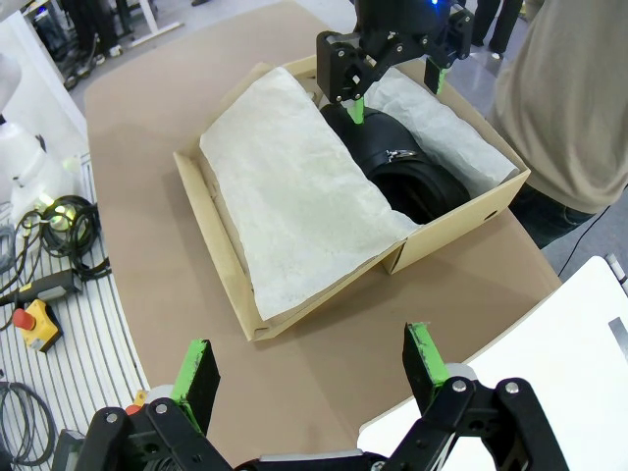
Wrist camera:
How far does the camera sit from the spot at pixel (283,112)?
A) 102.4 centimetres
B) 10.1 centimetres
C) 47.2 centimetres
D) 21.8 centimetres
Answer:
C)
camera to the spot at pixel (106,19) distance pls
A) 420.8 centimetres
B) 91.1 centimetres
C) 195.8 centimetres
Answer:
C)
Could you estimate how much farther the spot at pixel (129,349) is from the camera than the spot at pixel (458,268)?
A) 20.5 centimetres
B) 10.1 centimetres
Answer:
B)
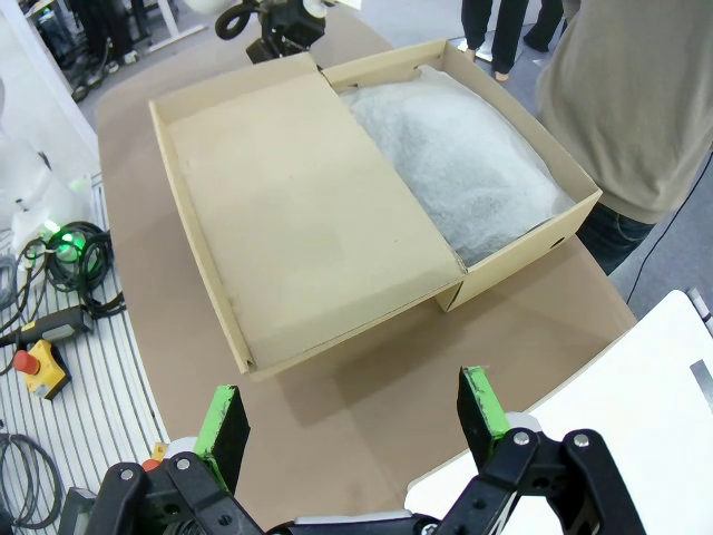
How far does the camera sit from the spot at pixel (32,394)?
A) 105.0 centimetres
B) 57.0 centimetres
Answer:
B)
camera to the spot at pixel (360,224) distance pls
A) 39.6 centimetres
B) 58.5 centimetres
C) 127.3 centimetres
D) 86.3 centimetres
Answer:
A)
